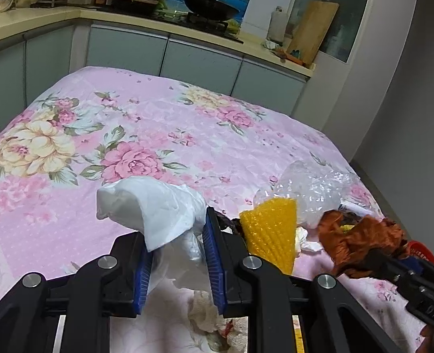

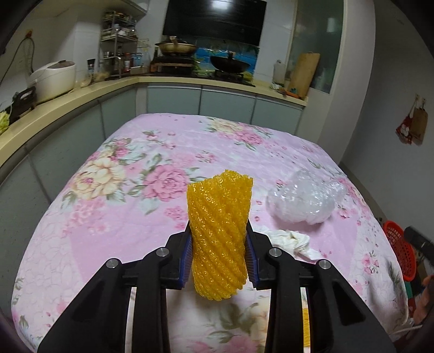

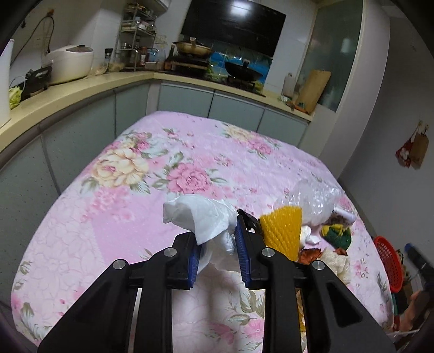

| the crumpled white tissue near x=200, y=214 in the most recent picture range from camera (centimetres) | 9.4 |
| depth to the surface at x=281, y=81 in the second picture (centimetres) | 128.6 |
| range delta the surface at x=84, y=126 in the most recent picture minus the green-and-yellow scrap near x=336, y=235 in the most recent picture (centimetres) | 19.1 |
